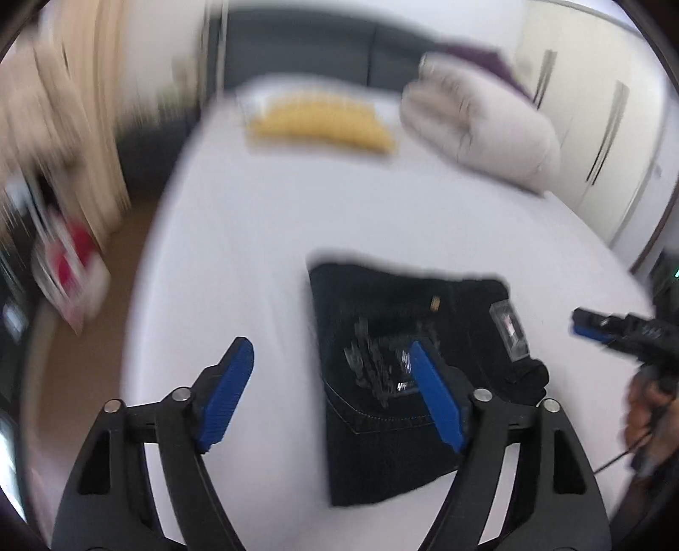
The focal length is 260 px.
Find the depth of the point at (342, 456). Roughly 16.8 centimetres.
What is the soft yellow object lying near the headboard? It looks like a yellow pillow or cushion.
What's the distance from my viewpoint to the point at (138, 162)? Roughly 106.8 centimetres.
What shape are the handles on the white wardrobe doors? They are long, thin bars.
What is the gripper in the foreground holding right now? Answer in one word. Nothing
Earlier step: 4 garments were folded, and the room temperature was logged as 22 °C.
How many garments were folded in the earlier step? 4 garments
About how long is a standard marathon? About 42.2 kilometres
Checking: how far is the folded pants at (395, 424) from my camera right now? Roughly 18.9 centimetres.
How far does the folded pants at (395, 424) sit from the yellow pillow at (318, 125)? Roughly 70.1 centimetres.
